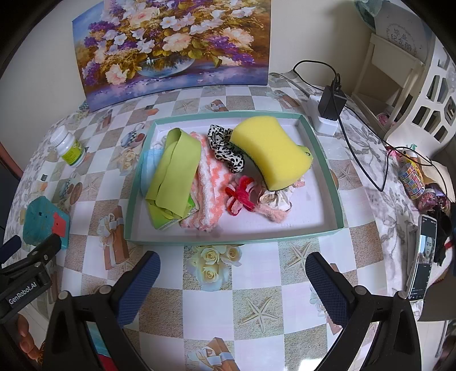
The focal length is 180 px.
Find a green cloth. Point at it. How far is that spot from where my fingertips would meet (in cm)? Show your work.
Where the fingertips would meet: at (232, 249), depth ≈ 12.9 cm
Green cloth: at (167, 197), depth ≈ 18.5 cm
Forward = object depth − fingertip depth = 18.5 − 12.9 = 5.6 cm
Right of the fingertips ≈ -7.2 cm
Down from the fingertips ≈ -4.0 cm
Total distance = √(forward² + right² + down²) = √(5.6² + (-7.2)² + (-4.0)²) = 10.0 cm
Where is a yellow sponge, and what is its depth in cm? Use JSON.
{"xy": [282, 163], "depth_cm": 19.1}
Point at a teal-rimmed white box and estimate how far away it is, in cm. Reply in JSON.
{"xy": [315, 214], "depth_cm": 23.5}
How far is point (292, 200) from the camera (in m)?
0.245
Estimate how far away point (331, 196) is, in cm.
23.0
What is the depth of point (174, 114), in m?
0.343
